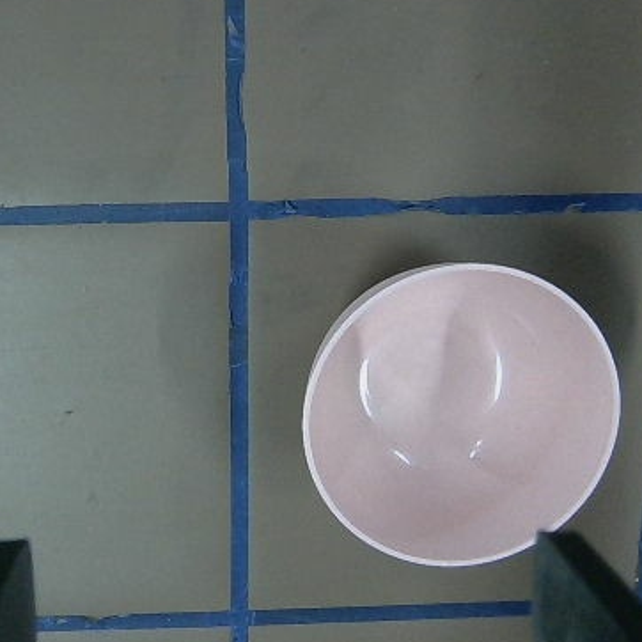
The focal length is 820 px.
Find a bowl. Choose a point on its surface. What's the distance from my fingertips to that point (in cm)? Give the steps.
Where the fingertips would meet: at (278, 559), depth ≈ 16.0 cm
Bowl: at (463, 398), depth ≈ 44.3 cm
Ahead = object depth − fingertip depth = 44.3 − 16.0 = 28.3 cm
Right of the fingertips ≈ 11.9 cm
Down from the fingertips ≈ 1.9 cm
Straight-line distance = √(ahead² + right² + down²) = √(28.3² + 11.9² + 1.9²) = 30.8 cm
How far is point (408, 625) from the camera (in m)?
0.478
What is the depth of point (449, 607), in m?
0.478
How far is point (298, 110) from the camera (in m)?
0.414
